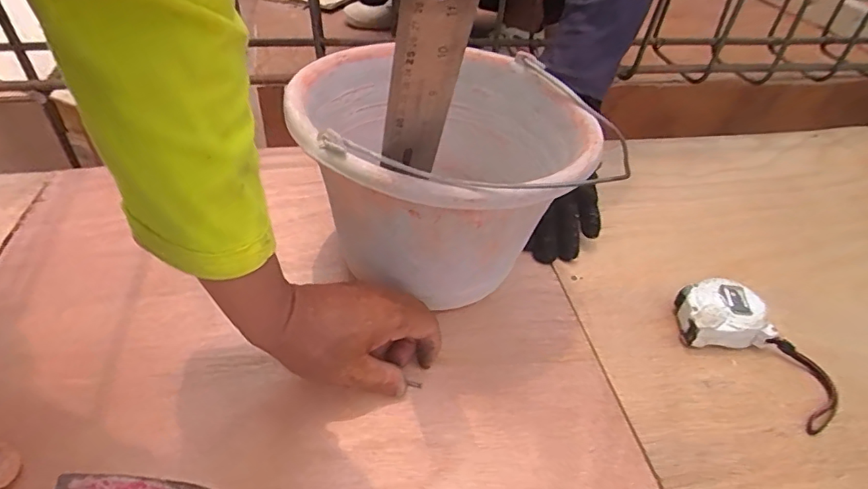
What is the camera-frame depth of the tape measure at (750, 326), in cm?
45.9
